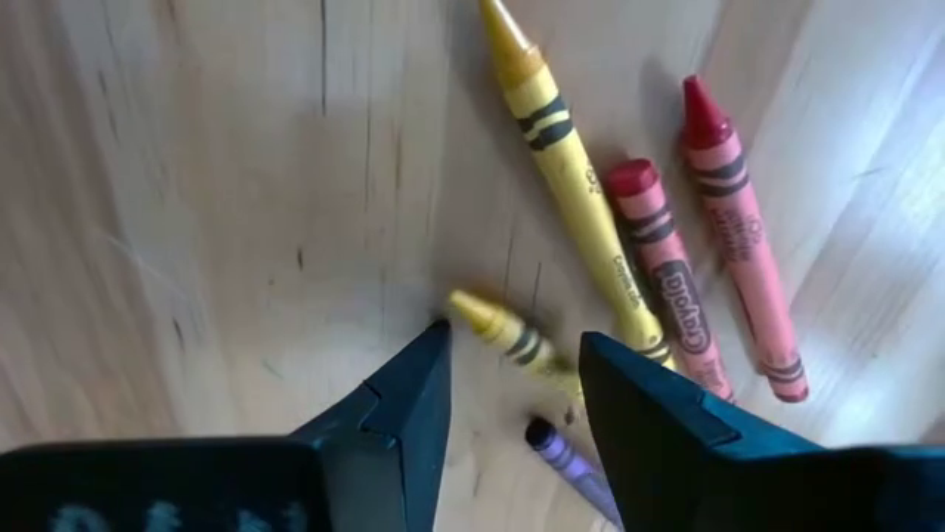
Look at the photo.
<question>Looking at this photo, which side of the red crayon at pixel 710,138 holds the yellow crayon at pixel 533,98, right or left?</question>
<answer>left</answer>
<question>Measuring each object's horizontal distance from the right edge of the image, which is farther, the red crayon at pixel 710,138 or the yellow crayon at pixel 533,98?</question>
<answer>the yellow crayon</answer>
